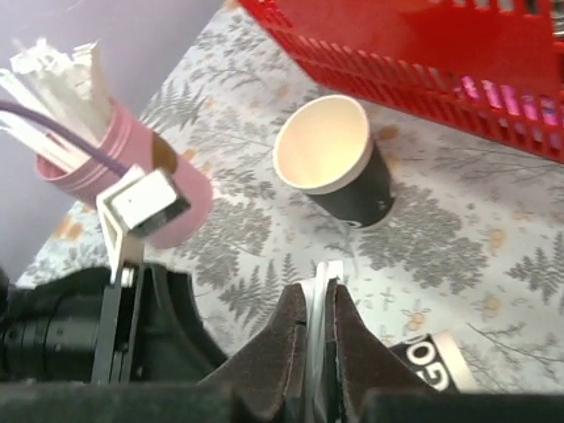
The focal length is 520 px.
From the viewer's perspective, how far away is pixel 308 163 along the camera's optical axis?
46.7 cm

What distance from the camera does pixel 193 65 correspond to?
77.4 cm

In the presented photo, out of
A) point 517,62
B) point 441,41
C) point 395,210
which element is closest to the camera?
point 517,62

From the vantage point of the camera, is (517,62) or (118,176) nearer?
(517,62)

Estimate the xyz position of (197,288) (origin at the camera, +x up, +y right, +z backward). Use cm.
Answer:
(-8.3, -8.9, -56.2)

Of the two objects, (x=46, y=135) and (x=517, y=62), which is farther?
(x=46, y=135)

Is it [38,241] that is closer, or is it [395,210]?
[395,210]

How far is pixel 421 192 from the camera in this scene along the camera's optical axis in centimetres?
47.5

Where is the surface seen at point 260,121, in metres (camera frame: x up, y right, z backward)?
(0.109, -0.024, -0.638)

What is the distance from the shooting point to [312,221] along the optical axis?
0.525 m

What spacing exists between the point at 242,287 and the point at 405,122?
0.236m

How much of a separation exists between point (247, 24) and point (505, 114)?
468mm

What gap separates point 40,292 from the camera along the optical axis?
1.066ft

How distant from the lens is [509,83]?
1.136ft

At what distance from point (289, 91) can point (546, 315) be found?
397 millimetres

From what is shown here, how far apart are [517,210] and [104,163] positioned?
1.202 feet

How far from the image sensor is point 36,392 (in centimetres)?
3.6

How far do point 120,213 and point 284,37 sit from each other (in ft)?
0.943

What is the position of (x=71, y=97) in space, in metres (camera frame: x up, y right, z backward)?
(0.112, -0.207, -0.530)

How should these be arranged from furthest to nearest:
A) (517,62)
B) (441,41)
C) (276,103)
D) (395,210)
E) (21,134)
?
(276,103) > (21,134) > (395,210) > (441,41) > (517,62)

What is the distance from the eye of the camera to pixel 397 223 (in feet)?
1.550

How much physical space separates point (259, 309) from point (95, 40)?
0.483 metres

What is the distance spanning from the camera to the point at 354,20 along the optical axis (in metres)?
0.401
